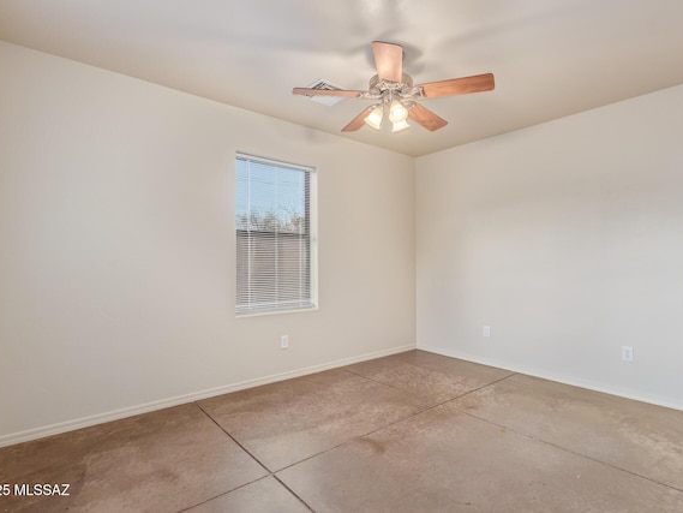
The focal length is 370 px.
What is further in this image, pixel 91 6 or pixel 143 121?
pixel 143 121

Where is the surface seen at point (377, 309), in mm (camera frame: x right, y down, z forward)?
(432, 628, 4420)

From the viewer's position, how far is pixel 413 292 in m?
4.83

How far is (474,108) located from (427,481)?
2927 millimetres

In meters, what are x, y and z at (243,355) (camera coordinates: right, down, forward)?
(-0.88, 0.88, 3.35)

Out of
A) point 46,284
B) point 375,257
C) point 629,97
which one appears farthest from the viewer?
point 375,257

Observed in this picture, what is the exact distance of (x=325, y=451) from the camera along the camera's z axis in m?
2.27

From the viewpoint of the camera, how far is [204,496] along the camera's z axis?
1.85 meters

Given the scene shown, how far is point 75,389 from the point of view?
257 cm

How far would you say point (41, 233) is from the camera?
2470 millimetres

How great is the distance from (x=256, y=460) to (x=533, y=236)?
10.5ft

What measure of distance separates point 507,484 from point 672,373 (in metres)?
2.01

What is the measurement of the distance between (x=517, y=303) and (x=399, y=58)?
2853mm

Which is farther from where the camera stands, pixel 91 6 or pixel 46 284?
pixel 46 284

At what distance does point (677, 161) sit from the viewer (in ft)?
9.36

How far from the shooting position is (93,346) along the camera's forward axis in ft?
8.65

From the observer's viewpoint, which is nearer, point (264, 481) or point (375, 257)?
point (264, 481)

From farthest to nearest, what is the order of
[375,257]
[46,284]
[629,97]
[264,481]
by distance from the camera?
[375,257]
[629,97]
[46,284]
[264,481]

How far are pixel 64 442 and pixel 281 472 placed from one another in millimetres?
1464

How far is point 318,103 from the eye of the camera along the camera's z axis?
126 inches

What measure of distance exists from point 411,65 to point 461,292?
105 inches

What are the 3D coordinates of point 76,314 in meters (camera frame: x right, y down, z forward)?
(-1.81, 0.39, 2.58)

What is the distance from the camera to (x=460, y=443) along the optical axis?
91.9 inches
